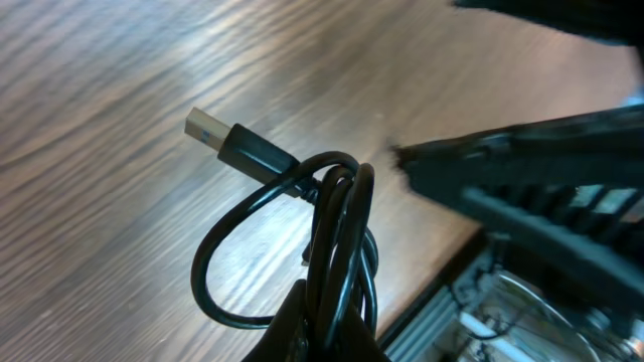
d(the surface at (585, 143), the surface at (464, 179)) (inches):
0.9
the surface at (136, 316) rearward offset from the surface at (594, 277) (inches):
6.5
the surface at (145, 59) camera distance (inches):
7.8
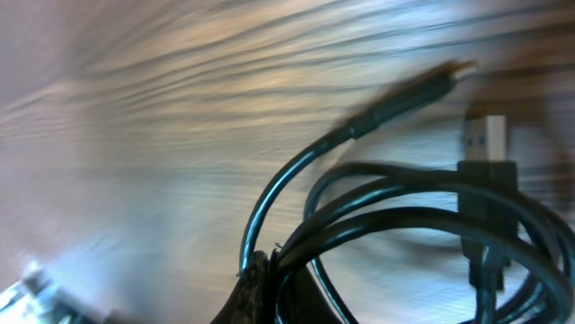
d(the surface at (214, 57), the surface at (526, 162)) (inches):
4.6
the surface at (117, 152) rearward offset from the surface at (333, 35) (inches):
4.5
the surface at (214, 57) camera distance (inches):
4.9
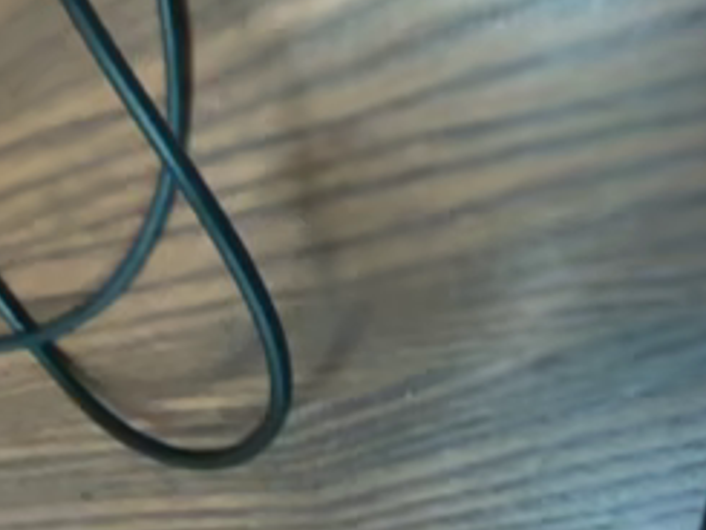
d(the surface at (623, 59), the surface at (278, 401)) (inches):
3.1
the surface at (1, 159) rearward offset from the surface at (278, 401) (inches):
1.4
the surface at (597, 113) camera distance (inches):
6.0
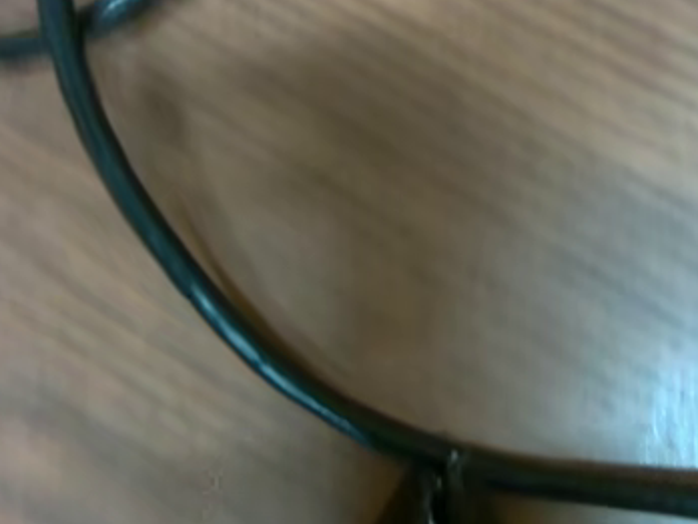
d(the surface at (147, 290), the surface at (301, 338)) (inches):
1.1
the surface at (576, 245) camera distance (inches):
3.8
